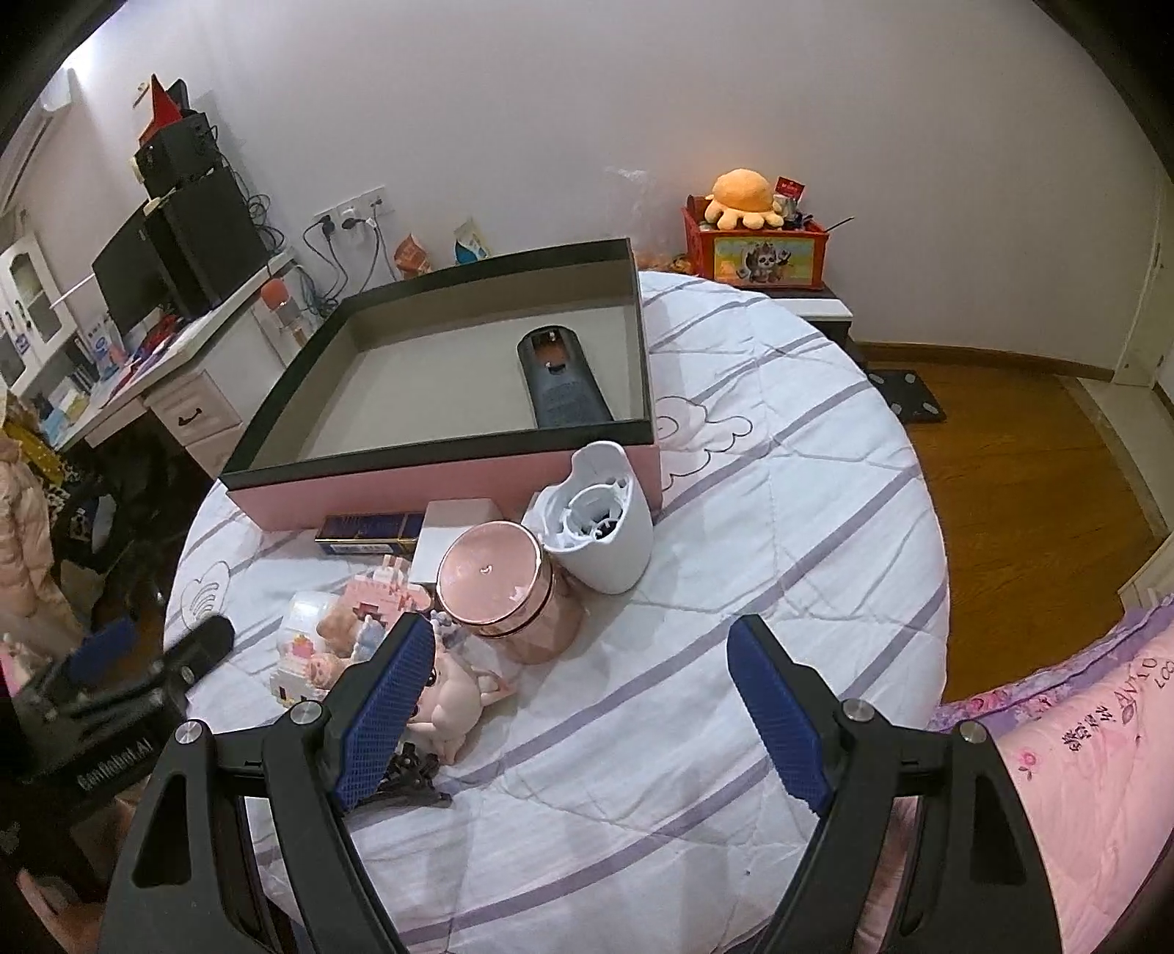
1. how long is the rose-gold tin seen at [499, 584]
(Unit: centimetres) Round it.
6
2. Is the breadth of the rose-gold tin seen at [499, 584] smaller than 8 centimetres?
Yep.
3. nearer the camera? the white box seen at [446, 518] or the rose-gold tin seen at [499, 584]
rose-gold tin
4. Next, the distance between the white box seen at [446, 518] and the rose-gold tin seen at [499, 584]. (Unit: centimetres) Round it.
8
